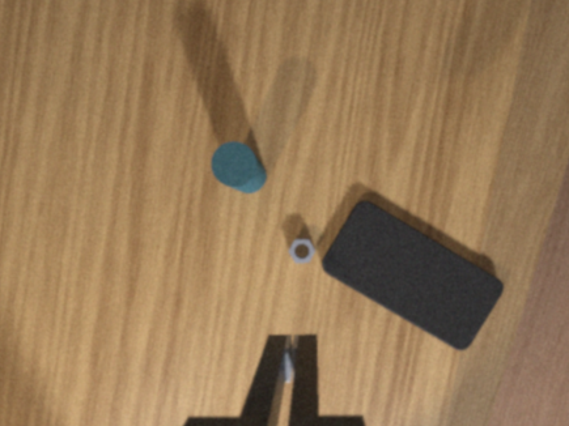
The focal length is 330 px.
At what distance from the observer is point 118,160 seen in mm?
286

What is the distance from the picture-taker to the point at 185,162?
0.926ft

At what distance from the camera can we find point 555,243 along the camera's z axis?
1044 mm

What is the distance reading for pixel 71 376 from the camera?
286mm

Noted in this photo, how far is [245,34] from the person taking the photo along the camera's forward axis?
281 millimetres

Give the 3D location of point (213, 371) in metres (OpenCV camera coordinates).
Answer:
(-0.060, 0.137, 0.277)

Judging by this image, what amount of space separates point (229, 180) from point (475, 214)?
8.05 inches

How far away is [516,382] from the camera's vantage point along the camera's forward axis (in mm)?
1044

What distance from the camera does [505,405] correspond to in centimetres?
104.5

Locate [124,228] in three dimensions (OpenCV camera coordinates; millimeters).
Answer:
(-132, 14, 285)

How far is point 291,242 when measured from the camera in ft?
0.902

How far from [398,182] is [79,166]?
266 mm

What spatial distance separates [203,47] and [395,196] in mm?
201
